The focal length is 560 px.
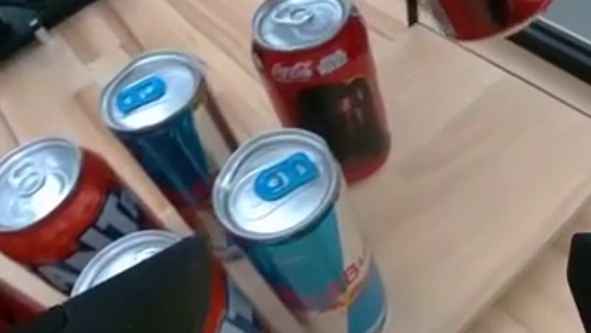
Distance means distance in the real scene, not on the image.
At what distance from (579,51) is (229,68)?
0.314 metres

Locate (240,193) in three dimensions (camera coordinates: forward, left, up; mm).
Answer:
(229, 22, -11)

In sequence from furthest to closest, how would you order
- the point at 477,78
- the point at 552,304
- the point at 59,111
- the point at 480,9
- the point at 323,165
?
the point at 59,111
the point at 477,78
the point at 552,304
the point at 480,9
the point at 323,165

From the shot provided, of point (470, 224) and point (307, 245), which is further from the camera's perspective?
point (470, 224)

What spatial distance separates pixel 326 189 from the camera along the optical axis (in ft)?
0.720

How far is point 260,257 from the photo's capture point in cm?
23.0

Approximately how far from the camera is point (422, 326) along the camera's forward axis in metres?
0.311

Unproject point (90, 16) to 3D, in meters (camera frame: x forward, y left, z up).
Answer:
(0.666, 0.233, 0.173)

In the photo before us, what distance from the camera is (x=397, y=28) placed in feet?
1.717

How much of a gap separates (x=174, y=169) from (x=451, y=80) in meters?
0.224

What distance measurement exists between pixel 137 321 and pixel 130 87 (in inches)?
8.76

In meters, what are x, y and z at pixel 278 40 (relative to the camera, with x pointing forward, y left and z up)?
(0.294, 0.008, 0.065)

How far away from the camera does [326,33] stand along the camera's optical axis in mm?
290

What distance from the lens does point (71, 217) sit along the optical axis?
0.273 meters

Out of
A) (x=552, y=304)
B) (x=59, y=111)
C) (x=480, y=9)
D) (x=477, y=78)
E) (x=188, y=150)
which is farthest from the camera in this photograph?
(x=59, y=111)

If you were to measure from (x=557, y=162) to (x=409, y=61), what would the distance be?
5.53 inches

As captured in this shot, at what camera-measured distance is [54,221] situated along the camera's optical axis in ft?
0.887

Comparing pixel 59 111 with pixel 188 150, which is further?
pixel 59 111

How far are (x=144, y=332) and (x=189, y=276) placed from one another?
0.61 inches

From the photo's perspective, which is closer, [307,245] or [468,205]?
[307,245]

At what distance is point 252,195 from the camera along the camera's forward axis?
227 millimetres

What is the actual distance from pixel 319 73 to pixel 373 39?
9.67 inches

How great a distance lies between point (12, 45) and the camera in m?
0.647
